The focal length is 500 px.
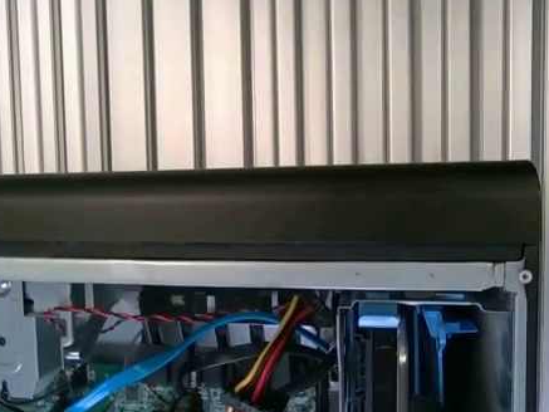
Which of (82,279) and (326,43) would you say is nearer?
(82,279)

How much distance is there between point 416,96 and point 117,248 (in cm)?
24.1

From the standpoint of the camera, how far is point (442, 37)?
35.1 cm

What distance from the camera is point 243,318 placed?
0.254m

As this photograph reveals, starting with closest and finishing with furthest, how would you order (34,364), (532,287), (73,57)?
(532,287)
(34,364)
(73,57)

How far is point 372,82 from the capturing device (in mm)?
361

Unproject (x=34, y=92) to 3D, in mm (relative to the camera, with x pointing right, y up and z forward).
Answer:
(-201, 95, 410)

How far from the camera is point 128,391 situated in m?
0.382

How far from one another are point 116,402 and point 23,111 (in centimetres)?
25.3

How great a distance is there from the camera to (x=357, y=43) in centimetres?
36.1

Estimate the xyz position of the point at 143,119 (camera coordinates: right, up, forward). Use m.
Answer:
(-0.104, 0.069, 0.393)

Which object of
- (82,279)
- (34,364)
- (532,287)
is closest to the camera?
(532,287)

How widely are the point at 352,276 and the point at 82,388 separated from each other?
291mm

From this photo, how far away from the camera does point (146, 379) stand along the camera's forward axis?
0.298 metres

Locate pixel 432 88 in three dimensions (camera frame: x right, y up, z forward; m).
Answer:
(0.112, 0.083, 0.354)

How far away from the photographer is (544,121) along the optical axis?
34.2 centimetres

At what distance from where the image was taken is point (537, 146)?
1.128 ft

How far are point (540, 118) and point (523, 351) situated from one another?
21.2 cm

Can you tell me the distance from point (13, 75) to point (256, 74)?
21.4 centimetres

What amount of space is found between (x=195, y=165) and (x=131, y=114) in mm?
67

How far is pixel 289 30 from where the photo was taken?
0.369m

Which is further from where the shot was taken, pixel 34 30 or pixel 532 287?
pixel 34 30
